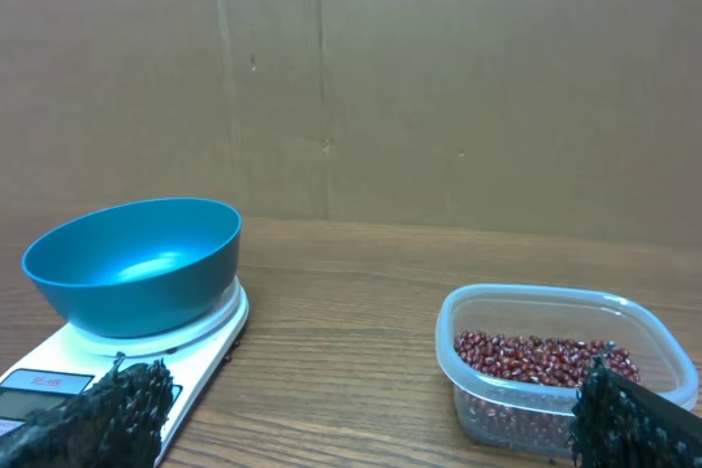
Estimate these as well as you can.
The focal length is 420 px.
**Question:** To push the blue bowl at [130, 268] off the farther of the photo's left and right edges, which side of it do I poke, right or left? Format: JSON
**Answer:** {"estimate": "left"}

**Question:** With the gripper at the image centre, which of its sides is less likely to bump the blue bowl at [130, 268], left or right? Format: JSON
**Answer:** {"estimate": "right"}

